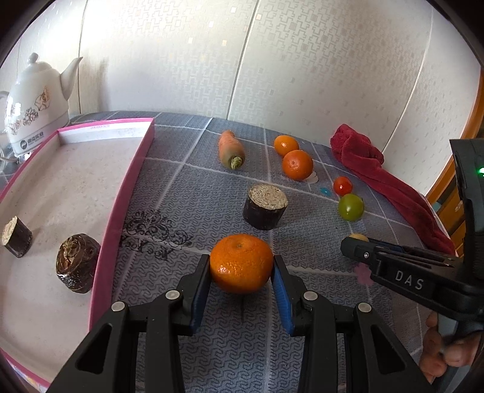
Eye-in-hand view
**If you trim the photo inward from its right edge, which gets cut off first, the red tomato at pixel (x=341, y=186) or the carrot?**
the red tomato

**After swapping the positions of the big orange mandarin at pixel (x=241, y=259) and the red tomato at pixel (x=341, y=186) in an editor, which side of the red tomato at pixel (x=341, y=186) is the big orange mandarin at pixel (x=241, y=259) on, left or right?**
right

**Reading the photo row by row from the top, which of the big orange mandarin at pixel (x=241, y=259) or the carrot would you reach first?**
the carrot

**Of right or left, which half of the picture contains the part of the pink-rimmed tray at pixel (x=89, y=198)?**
left

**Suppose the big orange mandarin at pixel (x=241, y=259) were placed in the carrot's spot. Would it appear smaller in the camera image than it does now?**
yes

